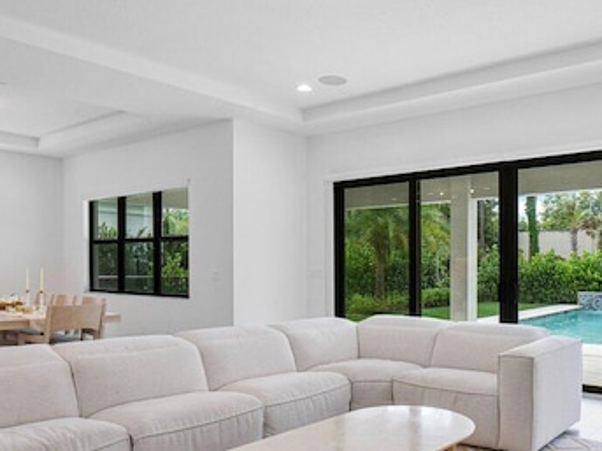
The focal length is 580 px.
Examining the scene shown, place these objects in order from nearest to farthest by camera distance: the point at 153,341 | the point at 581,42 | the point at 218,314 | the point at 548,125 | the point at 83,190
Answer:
the point at 153,341, the point at 581,42, the point at 548,125, the point at 218,314, the point at 83,190

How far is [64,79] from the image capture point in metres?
5.12

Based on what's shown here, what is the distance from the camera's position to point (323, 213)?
6.79m

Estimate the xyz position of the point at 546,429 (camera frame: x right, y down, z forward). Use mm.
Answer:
(1493, 1237, 3311)

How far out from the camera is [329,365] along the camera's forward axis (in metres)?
4.27

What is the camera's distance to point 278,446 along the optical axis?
246cm

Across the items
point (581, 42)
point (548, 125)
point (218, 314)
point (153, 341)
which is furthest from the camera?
point (218, 314)

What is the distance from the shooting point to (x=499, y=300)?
5.36 metres

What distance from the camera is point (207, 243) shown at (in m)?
6.40

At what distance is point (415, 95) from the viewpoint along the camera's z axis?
5.40 m

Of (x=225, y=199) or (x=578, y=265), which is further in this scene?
(x=225, y=199)

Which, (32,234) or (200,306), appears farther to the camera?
(32,234)

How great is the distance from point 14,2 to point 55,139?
4.24 m

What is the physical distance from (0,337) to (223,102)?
9.26 feet

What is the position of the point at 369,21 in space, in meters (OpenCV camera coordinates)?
(0.48, -1.37, 4.06)

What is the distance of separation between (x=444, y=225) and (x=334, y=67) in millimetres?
2010

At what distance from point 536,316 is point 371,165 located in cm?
239

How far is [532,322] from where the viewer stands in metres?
5.13

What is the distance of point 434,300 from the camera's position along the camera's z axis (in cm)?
600

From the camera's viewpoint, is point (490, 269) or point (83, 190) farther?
point (83, 190)

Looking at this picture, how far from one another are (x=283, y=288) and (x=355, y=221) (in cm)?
111

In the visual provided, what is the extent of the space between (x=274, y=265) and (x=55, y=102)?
280 centimetres

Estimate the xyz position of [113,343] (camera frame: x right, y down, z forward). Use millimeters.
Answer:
(-1053, 678, 3451)
